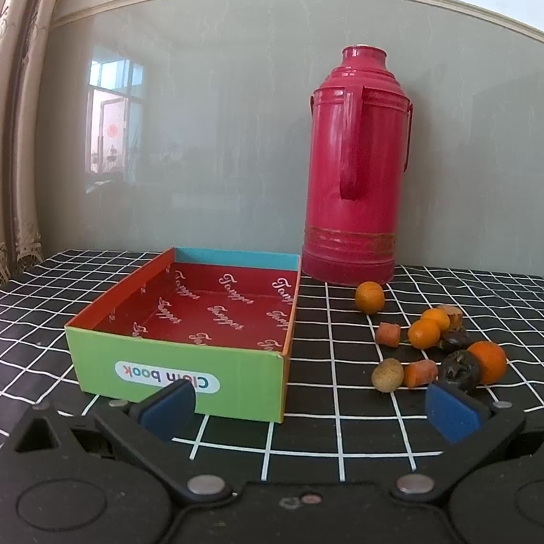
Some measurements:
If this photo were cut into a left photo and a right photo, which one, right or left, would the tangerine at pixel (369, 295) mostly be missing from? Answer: left
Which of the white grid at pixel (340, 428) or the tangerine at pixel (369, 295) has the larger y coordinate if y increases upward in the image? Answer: the tangerine
